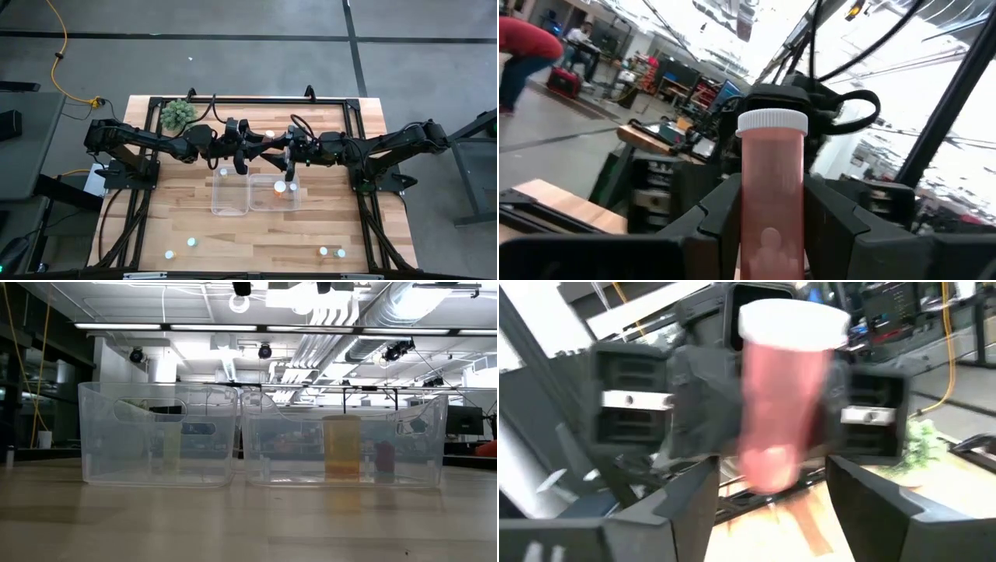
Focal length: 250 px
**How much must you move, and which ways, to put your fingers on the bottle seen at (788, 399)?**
2 mm to the right, 32 mm up, 10 mm back

